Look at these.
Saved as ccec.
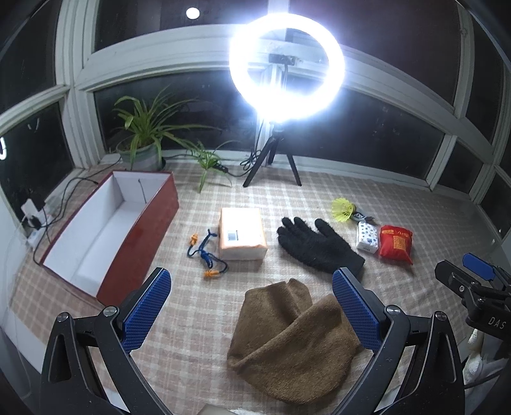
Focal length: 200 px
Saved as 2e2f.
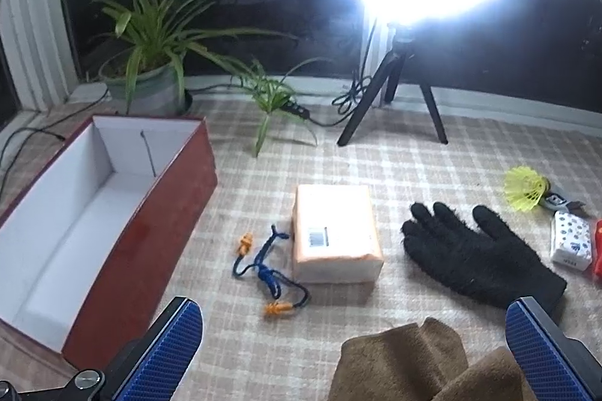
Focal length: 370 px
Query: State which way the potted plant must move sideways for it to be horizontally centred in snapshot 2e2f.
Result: Right
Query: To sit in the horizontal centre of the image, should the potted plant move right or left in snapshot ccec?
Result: Right
